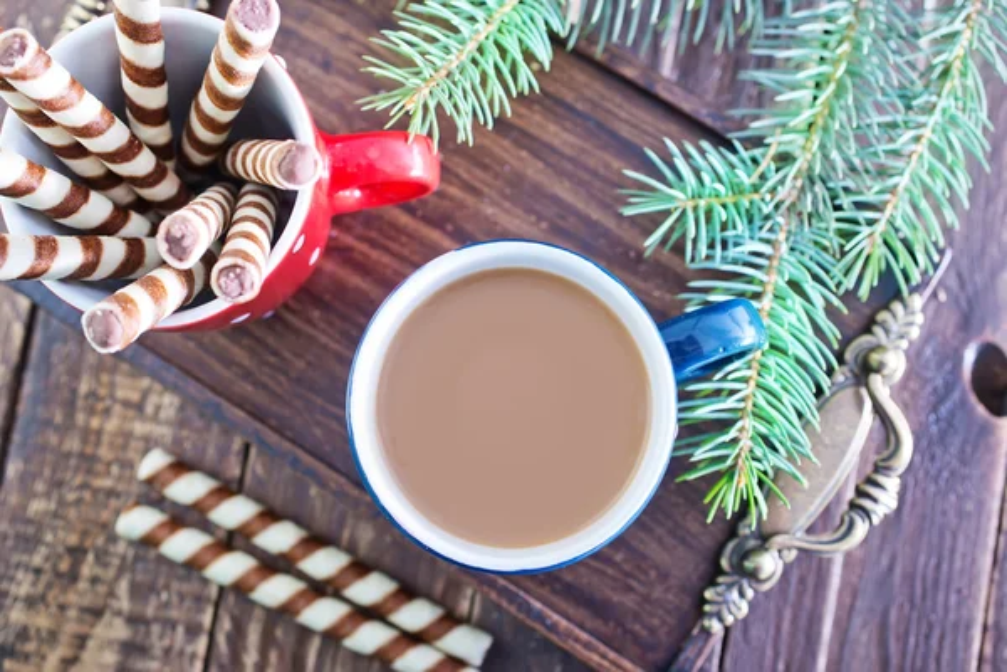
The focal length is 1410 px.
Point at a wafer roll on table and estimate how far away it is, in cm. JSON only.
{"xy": [314, 556], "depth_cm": 45.8}
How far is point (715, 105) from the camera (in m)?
0.428
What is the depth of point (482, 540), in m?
0.384
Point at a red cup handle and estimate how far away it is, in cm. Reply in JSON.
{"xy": [378, 168], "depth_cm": 36.8}
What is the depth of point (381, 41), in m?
0.414
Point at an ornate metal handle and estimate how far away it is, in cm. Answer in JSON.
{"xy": [833, 469], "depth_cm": 41.8}
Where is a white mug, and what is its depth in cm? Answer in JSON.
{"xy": [652, 341], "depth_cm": 37.6}
